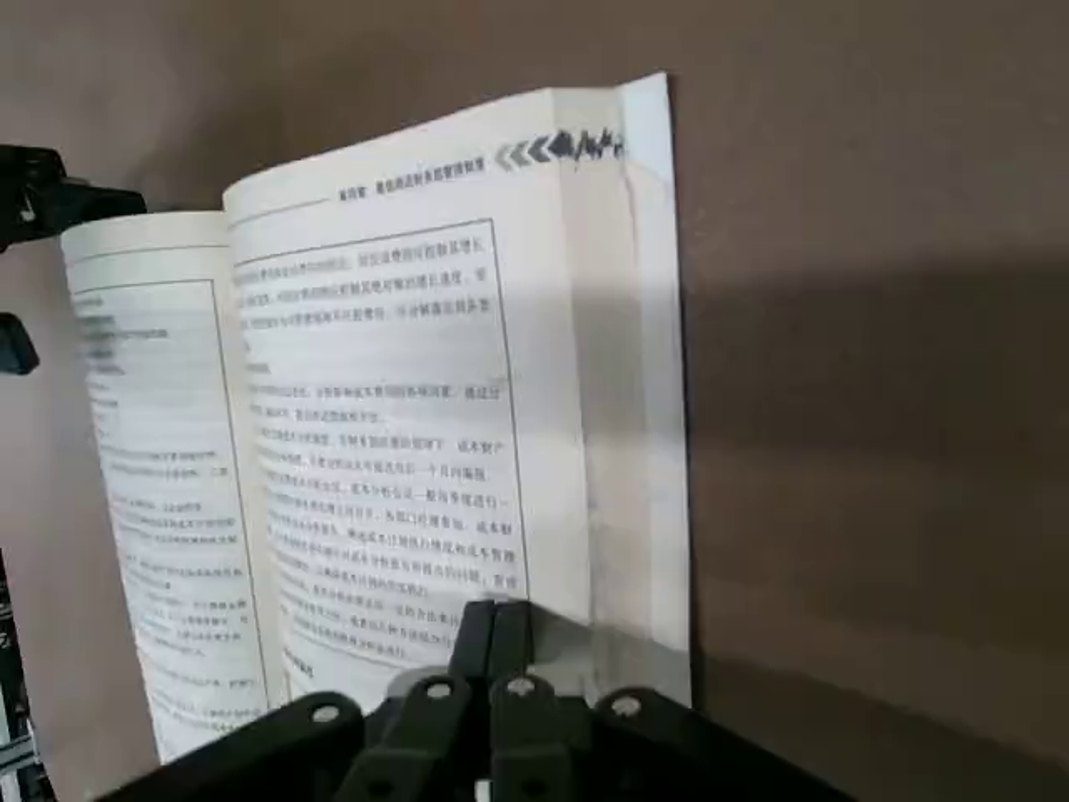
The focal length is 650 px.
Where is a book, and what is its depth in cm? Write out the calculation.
Position in the image: (385, 383)
Opposite edges: (362, 145), (422, 666)
Apparent size = sqrt((422 - 362)**2 + (666 - 145)**2) = 524 px
Actual size ~ 13.5 cm
Depth = focal length * actual size / apparent size = 650 * 13.5 / 524 = 16.7 cm
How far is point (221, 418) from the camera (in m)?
0.232
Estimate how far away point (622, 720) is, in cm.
10.0
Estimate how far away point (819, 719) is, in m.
0.117
